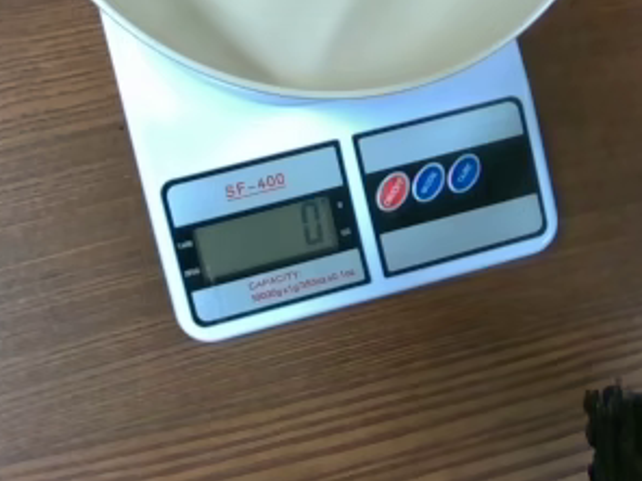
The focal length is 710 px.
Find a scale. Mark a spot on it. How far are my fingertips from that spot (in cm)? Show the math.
Where the fingertips would meet: at (274, 423), depth ~ 9.5 cm
Scale: at (330, 204), depth ~ 26.2 cm
Ahead = object depth - fingertip depth = 26.2 - 9.5 = 16.7 cm
Right of the fingertips ~ 1.9 cm
Down from the fingertips ~ -2.3 cm
Distance = sqrt(ahead**2 + right**2 + down**2) = sqrt(16.7**2 + 1.9**2 + (-2.3)**2) = 17.0 cm
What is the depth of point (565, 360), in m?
0.288
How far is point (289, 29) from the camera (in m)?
0.246
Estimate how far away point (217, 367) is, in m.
0.274
